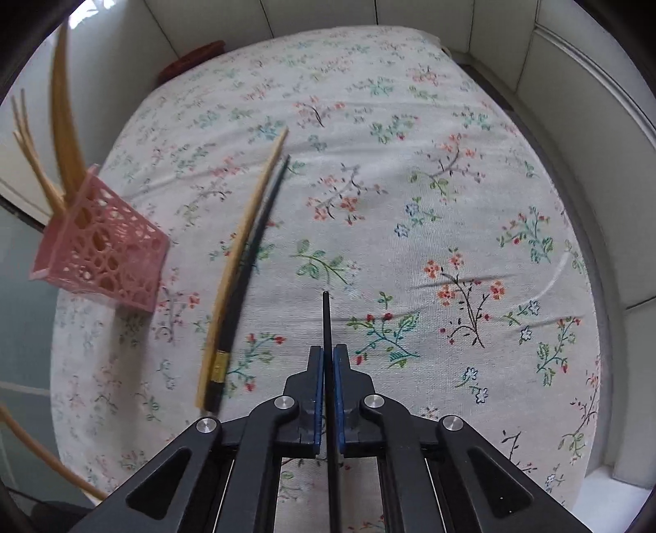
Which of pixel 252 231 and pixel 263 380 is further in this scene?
pixel 252 231

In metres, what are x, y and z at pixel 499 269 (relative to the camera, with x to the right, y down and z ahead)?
(0.105, -0.011, 0.130)

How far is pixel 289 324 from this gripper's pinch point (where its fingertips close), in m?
0.032

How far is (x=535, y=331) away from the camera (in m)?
0.114

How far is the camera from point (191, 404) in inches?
5.42

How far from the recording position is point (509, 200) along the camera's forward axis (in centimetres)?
14.2

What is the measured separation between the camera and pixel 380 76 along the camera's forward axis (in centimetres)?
20.7

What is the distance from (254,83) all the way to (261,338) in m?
0.320

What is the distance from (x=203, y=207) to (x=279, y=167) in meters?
0.072

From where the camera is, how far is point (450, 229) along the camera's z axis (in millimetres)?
143

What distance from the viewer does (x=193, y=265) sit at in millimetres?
170

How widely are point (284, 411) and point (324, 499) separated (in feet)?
0.299

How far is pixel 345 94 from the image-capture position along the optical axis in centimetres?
20.3

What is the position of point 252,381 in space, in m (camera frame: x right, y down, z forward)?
(-0.045, 0.055, 0.137)

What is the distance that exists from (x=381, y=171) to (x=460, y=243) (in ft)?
0.249

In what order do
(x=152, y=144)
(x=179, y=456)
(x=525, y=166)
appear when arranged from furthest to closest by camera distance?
(x=152, y=144) → (x=525, y=166) → (x=179, y=456)

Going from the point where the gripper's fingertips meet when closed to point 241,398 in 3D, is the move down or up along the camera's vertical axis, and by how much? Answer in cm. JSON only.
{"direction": "down", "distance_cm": 3.0}

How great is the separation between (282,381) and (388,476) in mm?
95

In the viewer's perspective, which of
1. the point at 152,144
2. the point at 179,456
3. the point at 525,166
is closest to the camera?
the point at 179,456

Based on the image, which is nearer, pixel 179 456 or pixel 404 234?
pixel 179 456

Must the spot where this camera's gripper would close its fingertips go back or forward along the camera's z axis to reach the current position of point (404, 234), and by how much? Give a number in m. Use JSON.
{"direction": "forward", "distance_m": 0.019}

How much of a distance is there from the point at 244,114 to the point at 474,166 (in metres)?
0.235

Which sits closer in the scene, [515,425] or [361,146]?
[515,425]

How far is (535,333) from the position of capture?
0.114 m

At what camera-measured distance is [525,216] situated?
13.6cm

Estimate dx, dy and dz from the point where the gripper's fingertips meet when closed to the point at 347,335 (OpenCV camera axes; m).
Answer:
(0.009, -0.011, 0.007)

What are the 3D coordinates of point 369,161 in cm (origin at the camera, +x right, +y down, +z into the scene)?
(3.0, -9.4, 17.0)
